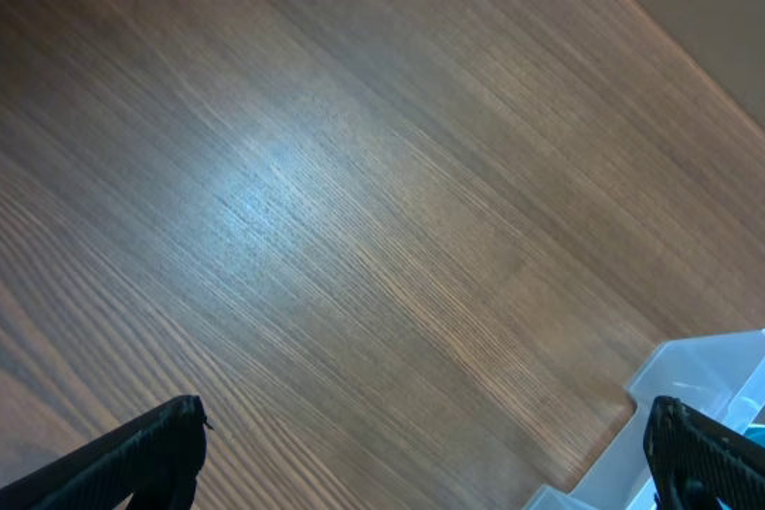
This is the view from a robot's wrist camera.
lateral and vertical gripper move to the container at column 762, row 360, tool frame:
Right 193 mm, down 98 mm
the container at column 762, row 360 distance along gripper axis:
140 mm
